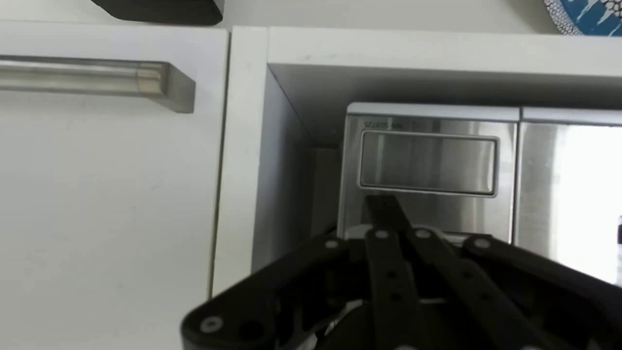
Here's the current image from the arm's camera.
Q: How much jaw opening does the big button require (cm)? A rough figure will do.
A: 3 centimetres
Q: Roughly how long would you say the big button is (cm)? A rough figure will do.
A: 7 centimetres
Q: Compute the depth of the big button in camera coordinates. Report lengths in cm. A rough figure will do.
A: 18 centimetres
